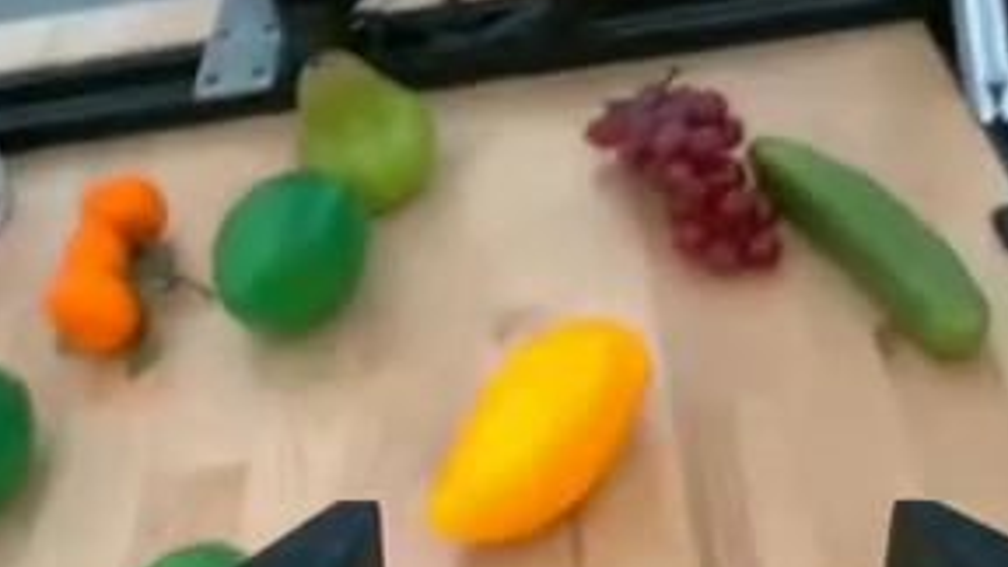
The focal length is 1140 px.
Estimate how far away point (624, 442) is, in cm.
47.9
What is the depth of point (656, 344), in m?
0.517
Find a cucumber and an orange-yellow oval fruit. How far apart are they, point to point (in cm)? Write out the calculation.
Cucumber: pixel (848, 211), depth ≈ 51.5 cm
Orange-yellow oval fruit: pixel (544, 432), depth ≈ 42.8 cm
Difference in the image plane ≈ 16.8 cm
Depth difference = 51.5 − 42.8 = 8.7 cm
Distance = √(difference in the image plane² + depth difference²) = √(16.8² + 8.7²) = 18.9 cm
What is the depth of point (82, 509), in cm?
49.6
